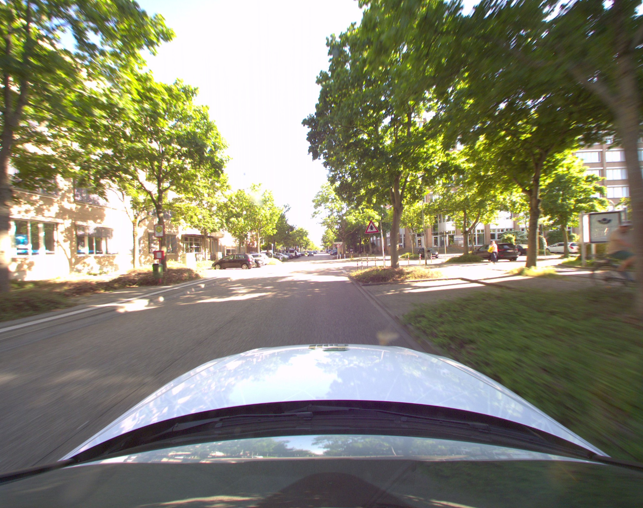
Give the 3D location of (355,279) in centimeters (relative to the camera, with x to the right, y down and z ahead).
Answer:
(170, 123, 1215)

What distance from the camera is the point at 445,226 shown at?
45460mm

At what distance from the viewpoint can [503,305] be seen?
152 inches

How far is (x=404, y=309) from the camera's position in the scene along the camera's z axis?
19.7 feet

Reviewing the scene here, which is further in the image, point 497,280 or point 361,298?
point 497,280

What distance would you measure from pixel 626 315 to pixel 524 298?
108 cm

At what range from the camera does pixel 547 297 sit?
13.4 ft

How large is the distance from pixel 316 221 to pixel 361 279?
34852 millimetres

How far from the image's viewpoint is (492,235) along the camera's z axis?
50.5 m

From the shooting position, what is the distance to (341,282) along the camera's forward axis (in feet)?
38.2

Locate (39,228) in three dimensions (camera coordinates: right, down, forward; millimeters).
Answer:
(-20422, -1800, 18015)

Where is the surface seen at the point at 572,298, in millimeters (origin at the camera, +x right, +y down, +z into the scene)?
(4410, 771, 4234)

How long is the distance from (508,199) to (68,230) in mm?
30893

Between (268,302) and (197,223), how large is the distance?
21904 millimetres

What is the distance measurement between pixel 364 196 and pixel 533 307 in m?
12.8

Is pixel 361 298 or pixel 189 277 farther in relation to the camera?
pixel 189 277

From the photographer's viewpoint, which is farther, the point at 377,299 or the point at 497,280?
the point at 497,280

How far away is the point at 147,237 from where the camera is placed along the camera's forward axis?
26032 millimetres

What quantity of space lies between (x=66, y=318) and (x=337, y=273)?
41.3 ft

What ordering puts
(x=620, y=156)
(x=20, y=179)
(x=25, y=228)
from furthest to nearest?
(x=25, y=228), (x=20, y=179), (x=620, y=156)

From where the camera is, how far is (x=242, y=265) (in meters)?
23.6

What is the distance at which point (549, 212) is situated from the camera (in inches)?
833

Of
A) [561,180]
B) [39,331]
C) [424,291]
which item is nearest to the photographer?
[39,331]
